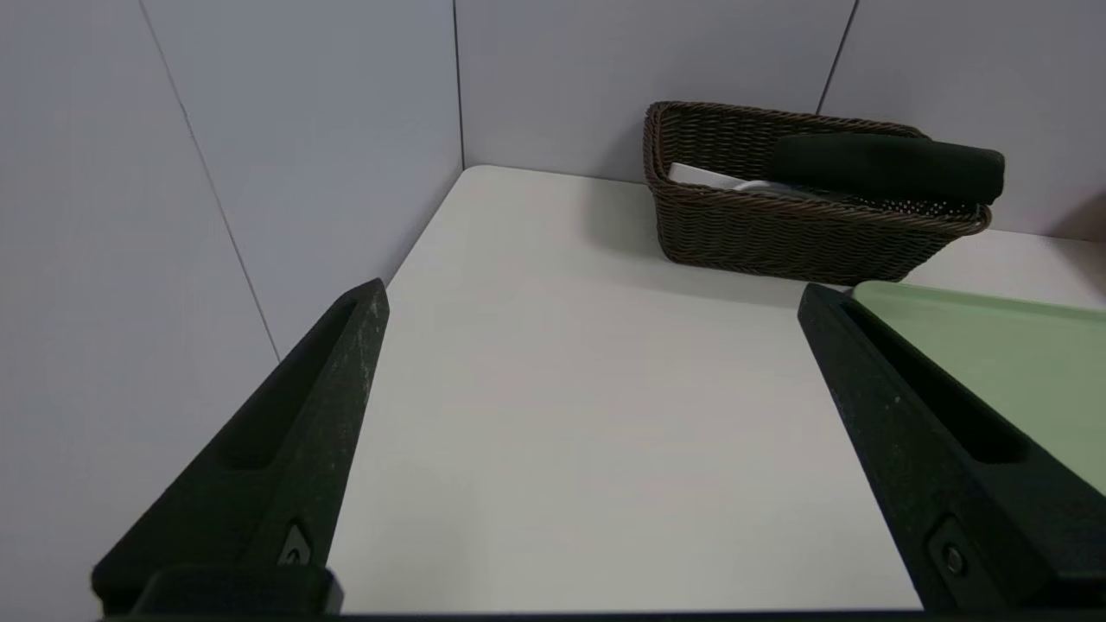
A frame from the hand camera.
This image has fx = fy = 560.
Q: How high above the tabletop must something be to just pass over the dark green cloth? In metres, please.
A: 0.142 meters
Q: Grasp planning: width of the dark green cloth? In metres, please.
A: 0.052 meters
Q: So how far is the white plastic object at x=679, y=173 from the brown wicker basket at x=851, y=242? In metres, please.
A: 0.178 meters
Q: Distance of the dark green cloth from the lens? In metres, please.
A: 0.478 meters
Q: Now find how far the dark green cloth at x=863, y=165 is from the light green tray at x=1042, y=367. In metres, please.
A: 0.226 meters
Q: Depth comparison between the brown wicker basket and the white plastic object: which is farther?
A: the white plastic object
